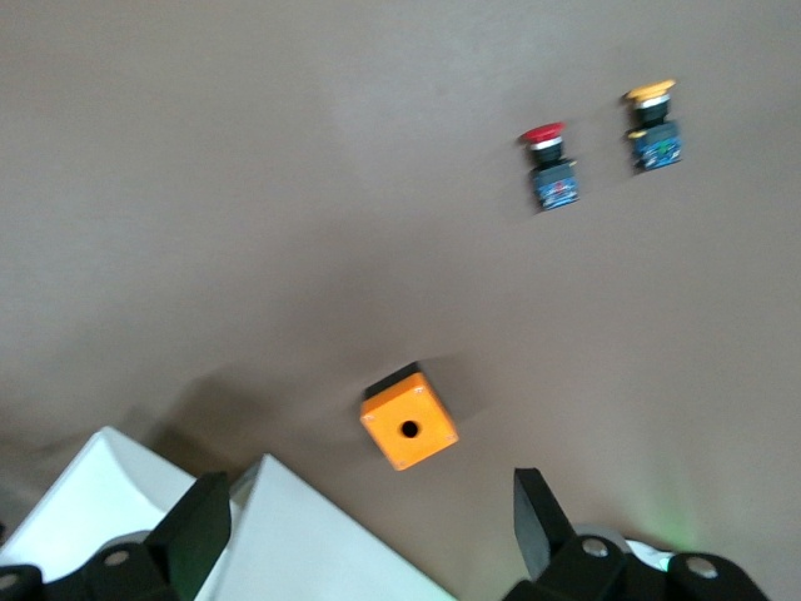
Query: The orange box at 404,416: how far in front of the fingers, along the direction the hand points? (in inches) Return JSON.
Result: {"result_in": 12.9}
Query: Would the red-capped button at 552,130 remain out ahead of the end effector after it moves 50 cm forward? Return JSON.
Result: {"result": false}
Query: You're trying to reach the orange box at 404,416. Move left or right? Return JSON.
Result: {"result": "right"}
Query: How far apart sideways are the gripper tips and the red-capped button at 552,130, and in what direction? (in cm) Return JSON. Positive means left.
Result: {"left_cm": -15.3}
